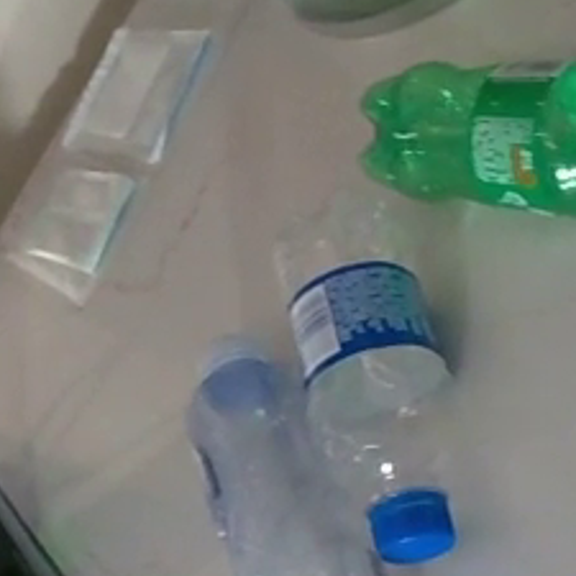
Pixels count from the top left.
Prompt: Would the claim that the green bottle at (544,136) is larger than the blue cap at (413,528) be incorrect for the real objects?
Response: No

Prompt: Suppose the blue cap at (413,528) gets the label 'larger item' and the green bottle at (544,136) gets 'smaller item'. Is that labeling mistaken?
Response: Yes

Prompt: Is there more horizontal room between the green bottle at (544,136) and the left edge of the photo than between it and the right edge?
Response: Yes

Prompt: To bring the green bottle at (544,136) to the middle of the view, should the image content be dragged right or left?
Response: Left

